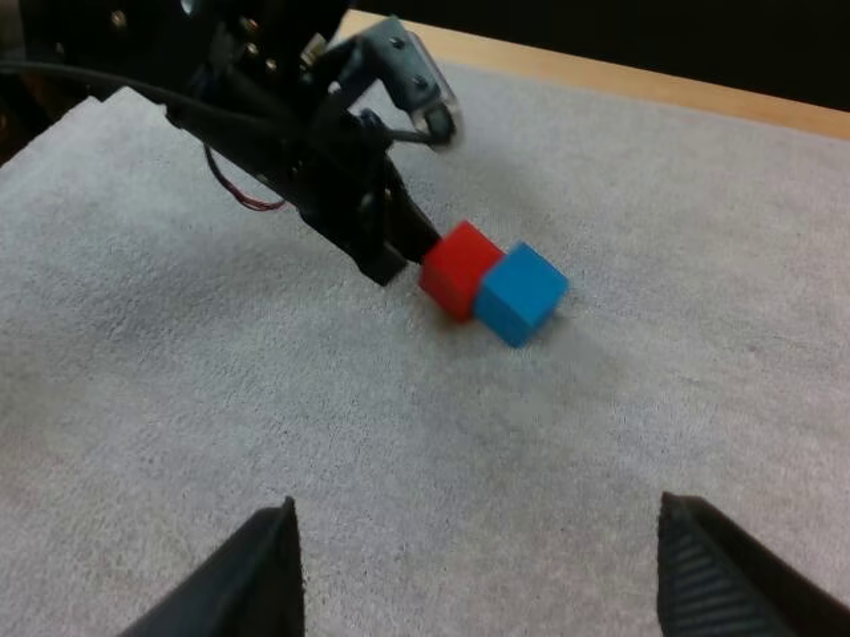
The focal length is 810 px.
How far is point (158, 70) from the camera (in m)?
0.35
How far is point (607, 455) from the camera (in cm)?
45.2
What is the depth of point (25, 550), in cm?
47.8
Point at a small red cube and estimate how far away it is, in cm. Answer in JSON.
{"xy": [456, 266], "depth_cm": 48.4}
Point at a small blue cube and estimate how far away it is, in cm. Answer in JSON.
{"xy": [521, 291], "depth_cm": 46.6}
